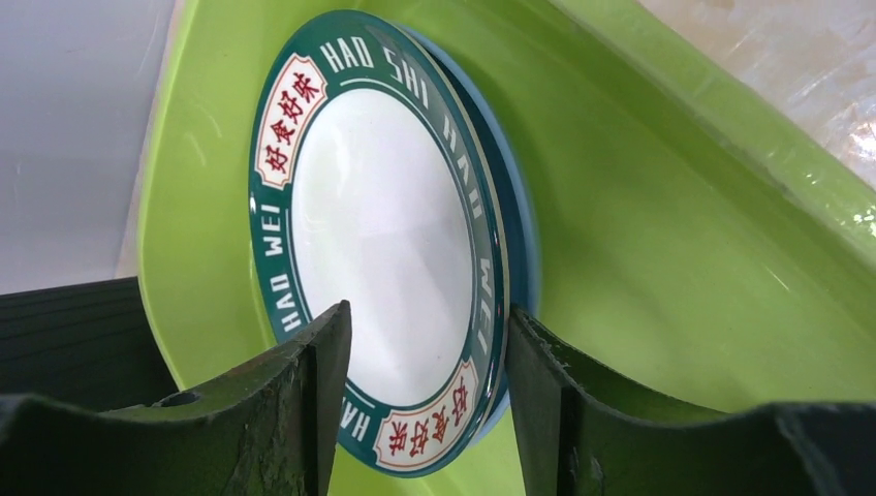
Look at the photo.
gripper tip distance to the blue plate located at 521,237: 4.0 cm.
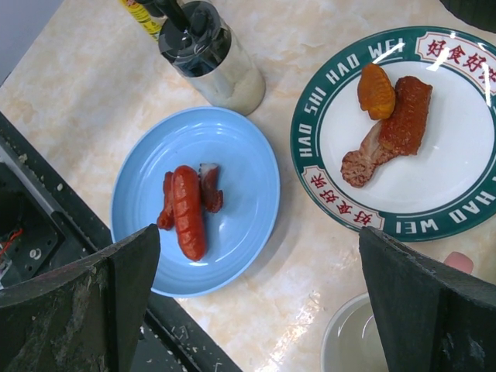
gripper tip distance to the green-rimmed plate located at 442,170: 20.7 cm.
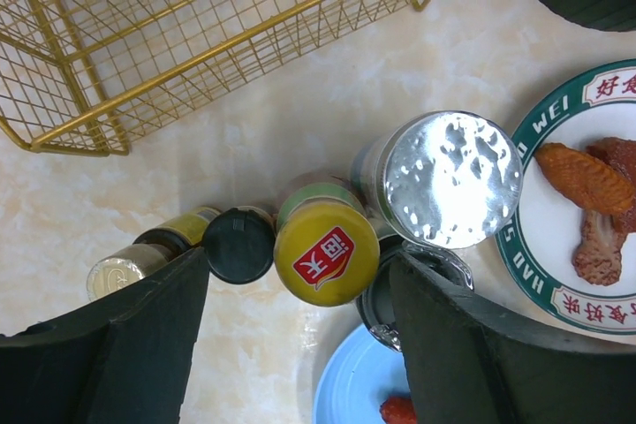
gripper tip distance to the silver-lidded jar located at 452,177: 7.1 cm.
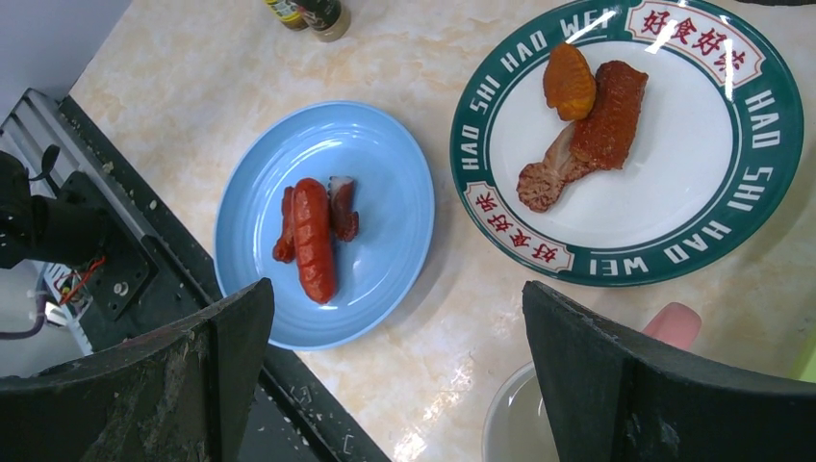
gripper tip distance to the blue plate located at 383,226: 17.5 cm.
